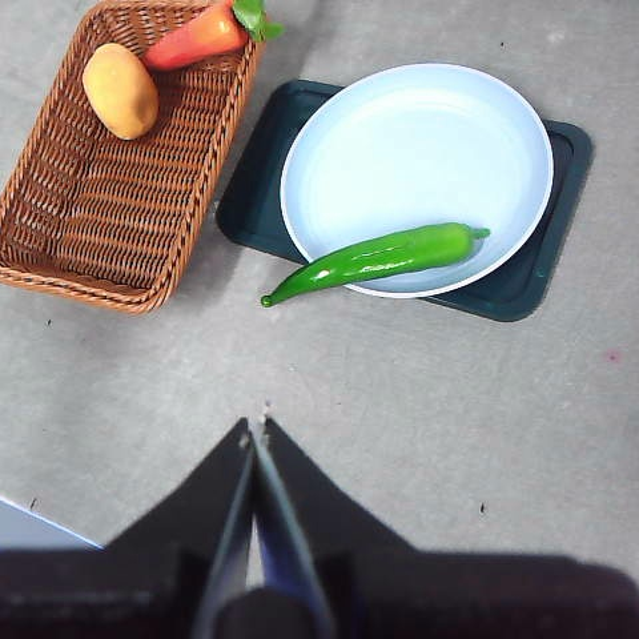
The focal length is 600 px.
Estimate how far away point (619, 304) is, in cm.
41.0
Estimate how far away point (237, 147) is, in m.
0.54
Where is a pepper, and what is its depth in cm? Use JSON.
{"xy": [378, 261], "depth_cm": 42.4}
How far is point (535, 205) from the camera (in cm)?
42.2
